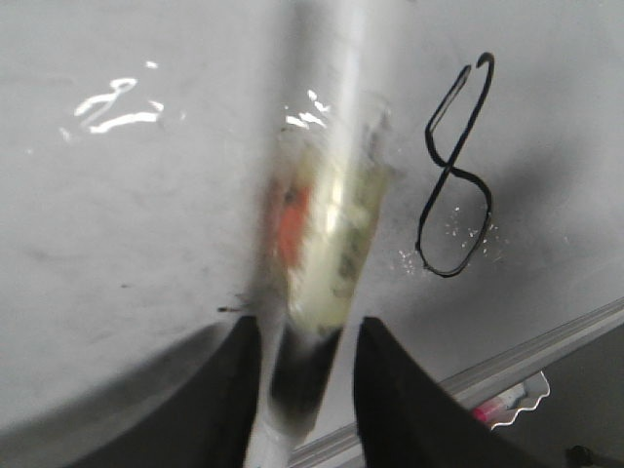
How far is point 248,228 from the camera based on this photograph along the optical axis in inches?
4.75

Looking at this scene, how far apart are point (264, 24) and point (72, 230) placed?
0.198ft

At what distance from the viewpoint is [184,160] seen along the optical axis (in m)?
0.10

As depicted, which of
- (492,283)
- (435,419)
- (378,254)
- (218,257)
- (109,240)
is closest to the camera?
(435,419)

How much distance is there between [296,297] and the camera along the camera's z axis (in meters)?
0.11

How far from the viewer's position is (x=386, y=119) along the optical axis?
0.488 ft

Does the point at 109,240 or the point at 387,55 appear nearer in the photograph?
the point at 109,240

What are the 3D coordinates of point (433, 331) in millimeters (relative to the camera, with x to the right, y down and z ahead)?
(50, 49, 201)

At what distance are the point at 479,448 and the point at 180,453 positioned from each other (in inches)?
1.57

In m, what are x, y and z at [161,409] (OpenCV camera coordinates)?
(-0.023, 0.030, 0.074)

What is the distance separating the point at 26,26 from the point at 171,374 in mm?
75

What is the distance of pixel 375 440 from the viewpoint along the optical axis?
0.313ft

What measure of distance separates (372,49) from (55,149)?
0.276ft

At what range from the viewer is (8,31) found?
2.93 inches

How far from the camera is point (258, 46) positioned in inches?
4.34

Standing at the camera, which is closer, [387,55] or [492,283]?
[387,55]

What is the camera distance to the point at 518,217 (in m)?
0.22

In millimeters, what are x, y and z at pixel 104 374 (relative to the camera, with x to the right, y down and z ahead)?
(-43, 33, 100)

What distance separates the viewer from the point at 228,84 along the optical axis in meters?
0.11

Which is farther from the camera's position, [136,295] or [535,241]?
[535,241]

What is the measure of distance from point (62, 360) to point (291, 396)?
5.0cm

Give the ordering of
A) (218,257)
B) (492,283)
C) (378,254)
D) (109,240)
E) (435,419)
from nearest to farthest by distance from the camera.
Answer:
(435,419), (109,240), (218,257), (378,254), (492,283)

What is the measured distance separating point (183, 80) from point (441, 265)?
0.423 ft
